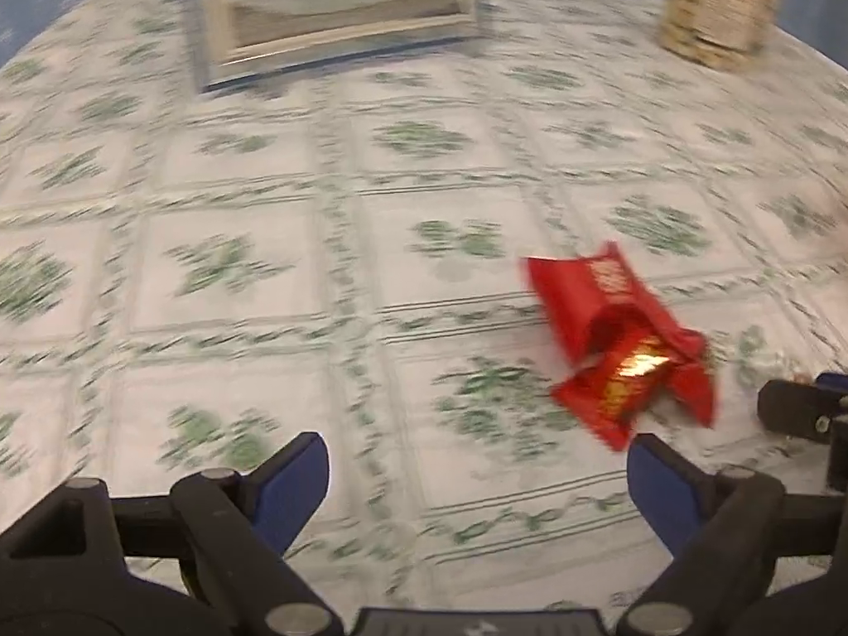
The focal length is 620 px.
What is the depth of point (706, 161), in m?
0.351
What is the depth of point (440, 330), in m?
0.234
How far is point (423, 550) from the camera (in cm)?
16.9
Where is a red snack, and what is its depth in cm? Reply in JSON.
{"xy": [609, 391], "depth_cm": 20.8}
